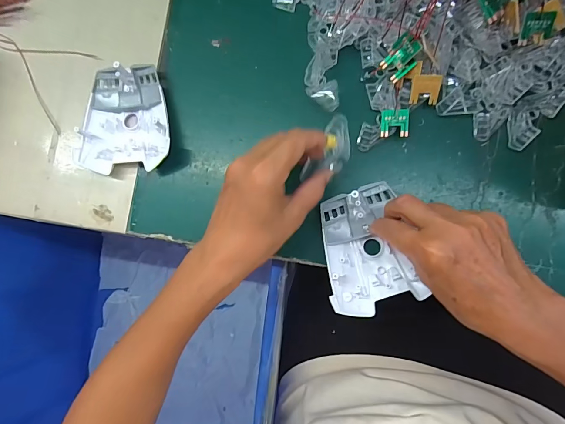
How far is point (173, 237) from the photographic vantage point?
1.170 feet

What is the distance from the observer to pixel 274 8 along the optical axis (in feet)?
1.178

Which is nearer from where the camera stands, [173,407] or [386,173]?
[386,173]

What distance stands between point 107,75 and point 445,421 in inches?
19.55

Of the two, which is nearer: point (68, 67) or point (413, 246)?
point (413, 246)

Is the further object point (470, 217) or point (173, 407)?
point (173, 407)

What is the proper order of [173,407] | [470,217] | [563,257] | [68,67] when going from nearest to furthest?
[470,217] < [563,257] < [68,67] < [173,407]

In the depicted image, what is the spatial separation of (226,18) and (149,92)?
0.113 meters

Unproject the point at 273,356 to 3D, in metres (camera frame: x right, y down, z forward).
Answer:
(-0.011, 0.166, 0.393)

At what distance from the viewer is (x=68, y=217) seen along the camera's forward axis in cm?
36.9

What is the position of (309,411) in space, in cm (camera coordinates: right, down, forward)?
(3.1, 23.1, 39.8)

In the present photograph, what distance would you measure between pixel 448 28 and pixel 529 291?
235 mm

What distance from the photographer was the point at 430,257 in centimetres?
23.7

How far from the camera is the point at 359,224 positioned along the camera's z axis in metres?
0.328

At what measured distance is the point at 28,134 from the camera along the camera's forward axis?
0.381 meters

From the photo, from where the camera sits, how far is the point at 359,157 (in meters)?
0.341

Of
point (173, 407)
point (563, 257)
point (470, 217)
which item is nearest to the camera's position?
point (470, 217)

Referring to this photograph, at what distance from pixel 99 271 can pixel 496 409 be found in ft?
2.496

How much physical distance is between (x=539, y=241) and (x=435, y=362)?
0.262 metres

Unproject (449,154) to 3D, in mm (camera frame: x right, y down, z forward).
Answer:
(159, -55, 328)

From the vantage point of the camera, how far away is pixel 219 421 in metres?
0.723

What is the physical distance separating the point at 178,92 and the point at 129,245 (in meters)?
0.496

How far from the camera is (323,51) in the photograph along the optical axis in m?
0.337
